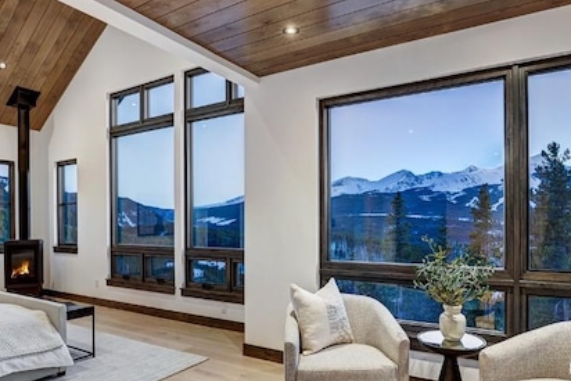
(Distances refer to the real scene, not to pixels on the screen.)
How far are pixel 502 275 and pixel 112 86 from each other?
613cm

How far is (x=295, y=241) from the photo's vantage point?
3.75 metres

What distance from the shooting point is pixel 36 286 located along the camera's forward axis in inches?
228

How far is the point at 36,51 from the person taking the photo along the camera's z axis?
21.1 feet

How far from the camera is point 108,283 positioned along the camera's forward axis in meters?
6.22

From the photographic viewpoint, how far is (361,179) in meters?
3.63

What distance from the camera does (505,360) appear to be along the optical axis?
217 cm

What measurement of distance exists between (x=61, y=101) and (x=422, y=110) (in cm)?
651

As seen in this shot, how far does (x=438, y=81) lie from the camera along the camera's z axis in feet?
10.6

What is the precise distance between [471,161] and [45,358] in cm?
378

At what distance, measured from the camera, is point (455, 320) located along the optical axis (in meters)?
2.49

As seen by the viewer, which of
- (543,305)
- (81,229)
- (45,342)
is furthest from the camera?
(81,229)

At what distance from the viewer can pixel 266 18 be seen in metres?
2.93

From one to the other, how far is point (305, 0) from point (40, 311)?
133 inches

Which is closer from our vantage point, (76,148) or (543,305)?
(543,305)

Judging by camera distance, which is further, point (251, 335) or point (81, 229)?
point (81, 229)

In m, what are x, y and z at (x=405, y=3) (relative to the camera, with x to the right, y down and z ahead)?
(0.79, -1.22, 2.73)

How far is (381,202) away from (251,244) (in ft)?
4.52

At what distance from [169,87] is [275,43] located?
3.03 m

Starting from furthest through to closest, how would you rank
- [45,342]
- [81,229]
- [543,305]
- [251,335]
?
[81,229] > [251,335] > [45,342] > [543,305]

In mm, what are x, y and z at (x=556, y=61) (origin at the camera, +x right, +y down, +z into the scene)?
(1867, -878, 2799)

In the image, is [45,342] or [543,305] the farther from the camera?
[45,342]

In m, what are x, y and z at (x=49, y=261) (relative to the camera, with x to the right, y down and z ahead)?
(-4.29, 1.31, 7.27)
